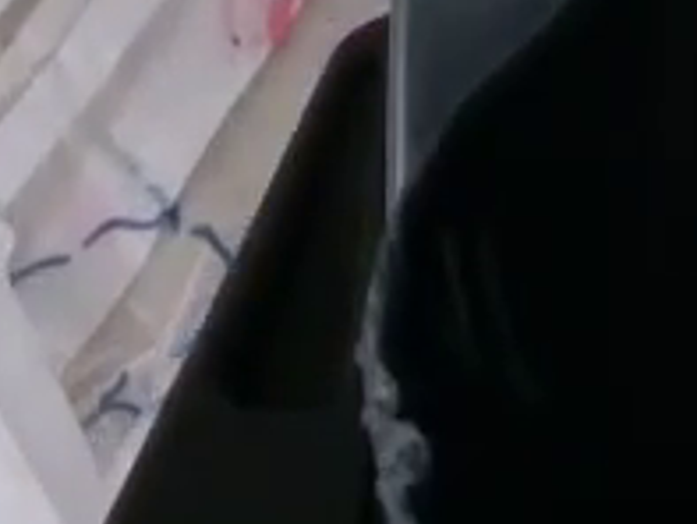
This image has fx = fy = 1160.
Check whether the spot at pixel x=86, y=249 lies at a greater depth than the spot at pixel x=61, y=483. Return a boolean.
True
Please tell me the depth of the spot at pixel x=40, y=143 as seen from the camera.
Approx. 7.8 in.
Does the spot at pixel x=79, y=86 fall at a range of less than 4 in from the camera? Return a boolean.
False
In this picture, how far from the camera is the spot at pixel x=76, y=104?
Approx. 7.8 in.
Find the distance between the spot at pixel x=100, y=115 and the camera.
Approx. 7.8 in.
